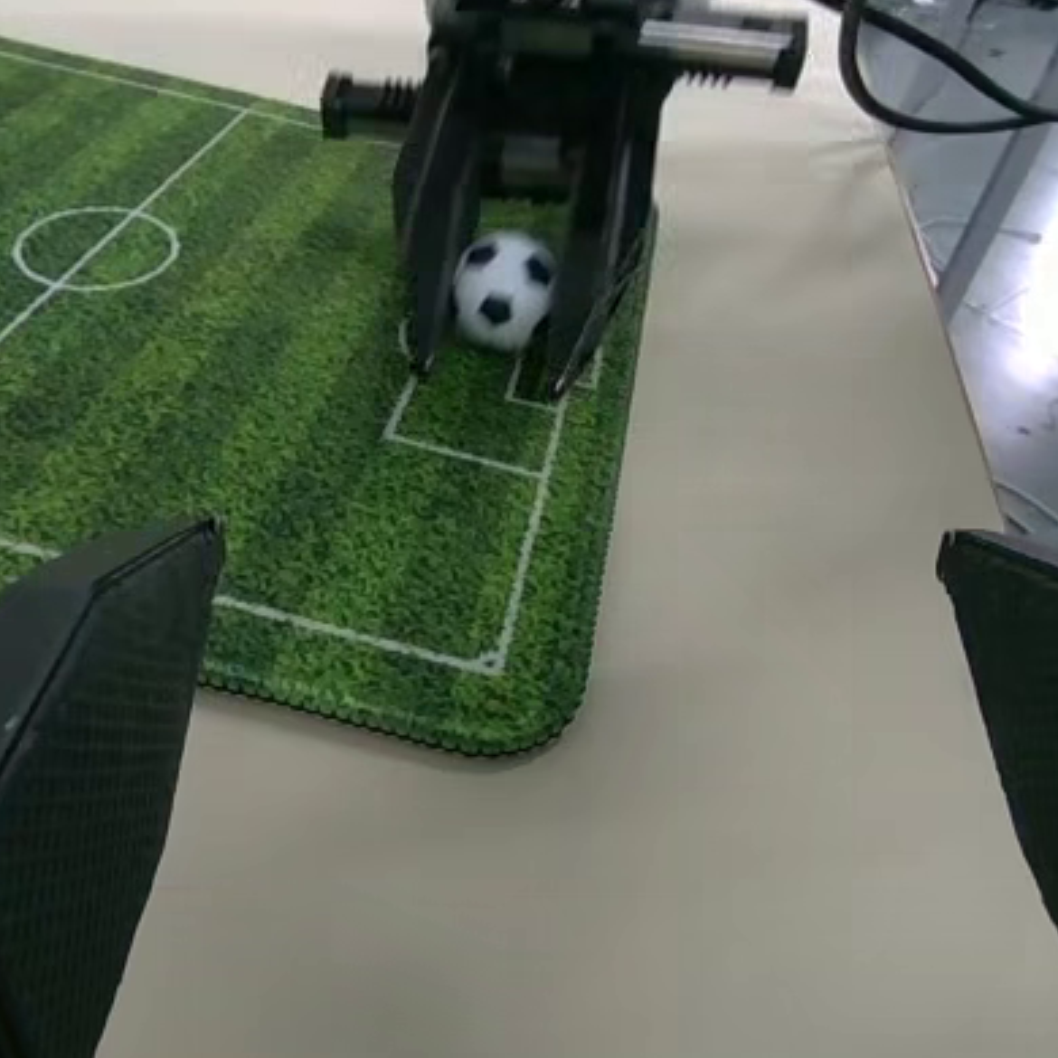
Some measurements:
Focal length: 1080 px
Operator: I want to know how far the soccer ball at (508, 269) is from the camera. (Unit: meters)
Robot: roughly 0.213 m
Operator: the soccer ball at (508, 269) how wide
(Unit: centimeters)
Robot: roughly 2.0 cm
